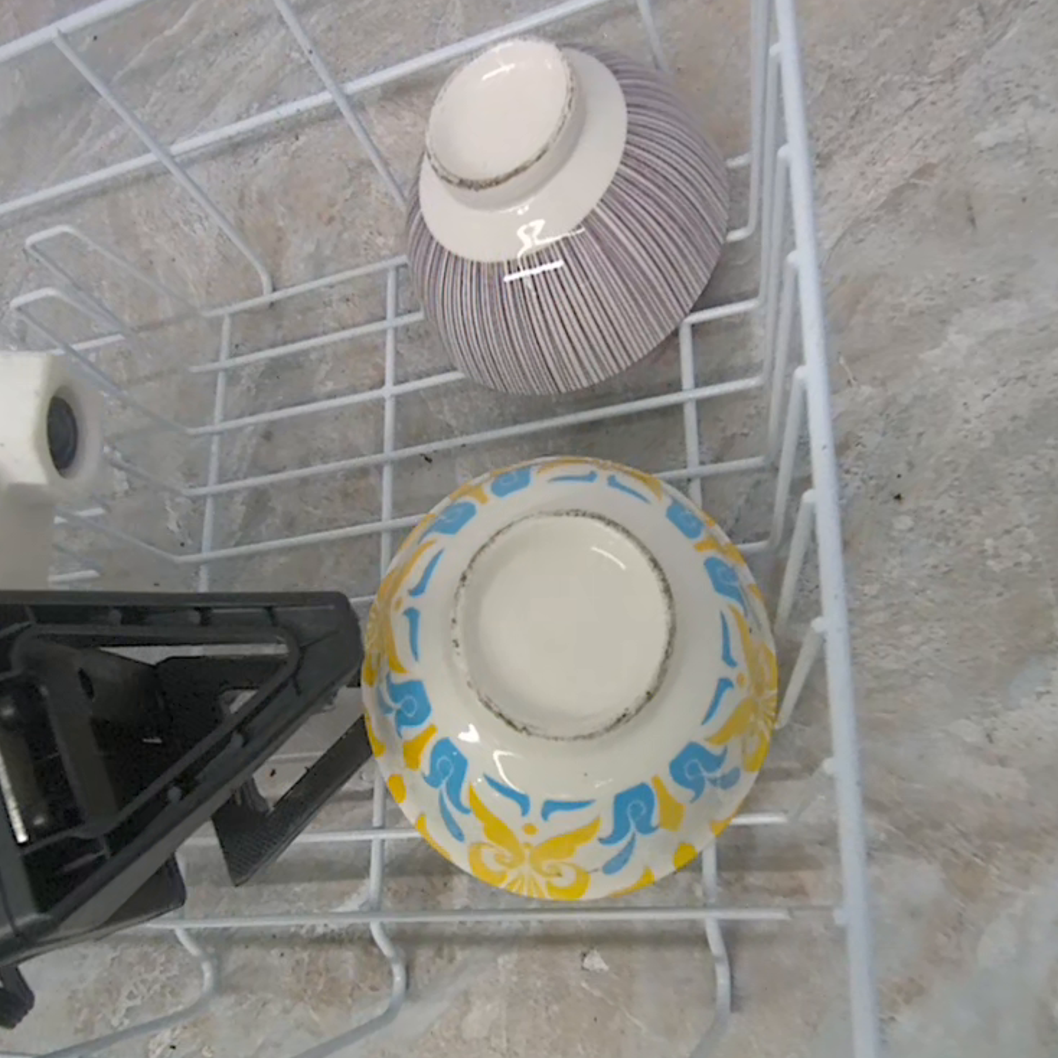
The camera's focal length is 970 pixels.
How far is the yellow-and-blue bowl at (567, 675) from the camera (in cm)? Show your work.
True span: about 10.7 cm
Edges: (571, 457), (571, 900)
Span in the image = 900 - 457 = 443 px
Distance = focal length * true span / span in the image = 970 * 10.7 / 443 = 23.4 cm
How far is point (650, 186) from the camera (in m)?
0.29
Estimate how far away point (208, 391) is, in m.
0.43
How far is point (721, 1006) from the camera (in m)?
0.29
